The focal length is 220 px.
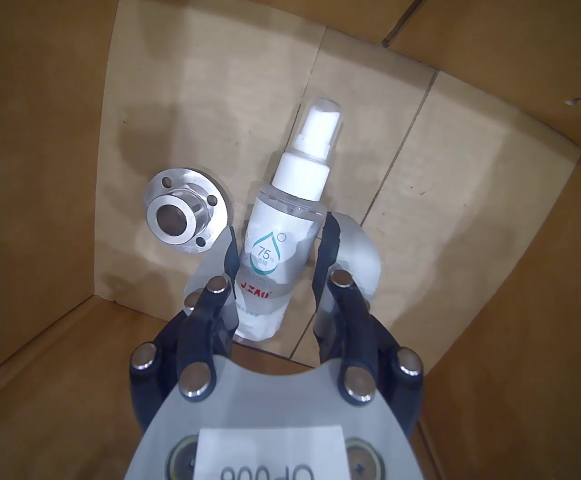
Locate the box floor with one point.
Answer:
(181, 112)

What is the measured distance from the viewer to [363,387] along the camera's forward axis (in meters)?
0.06

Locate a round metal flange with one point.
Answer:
(183,217)

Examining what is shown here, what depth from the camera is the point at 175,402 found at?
0.05m

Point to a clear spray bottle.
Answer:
[291, 204]

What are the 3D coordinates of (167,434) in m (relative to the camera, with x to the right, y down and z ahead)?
(-0.027, 0.046, 0.047)

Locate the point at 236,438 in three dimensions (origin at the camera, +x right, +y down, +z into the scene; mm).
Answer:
(-11, 45, 47)

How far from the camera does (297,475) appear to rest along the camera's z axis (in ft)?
0.14

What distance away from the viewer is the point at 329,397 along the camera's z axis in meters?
0.06

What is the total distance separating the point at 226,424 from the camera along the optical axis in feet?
0.17

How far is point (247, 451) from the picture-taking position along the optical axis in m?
0.04

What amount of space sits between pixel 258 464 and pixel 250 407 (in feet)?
0.04

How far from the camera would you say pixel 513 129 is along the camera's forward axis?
14.7cm

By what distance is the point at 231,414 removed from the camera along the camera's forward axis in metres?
0.05
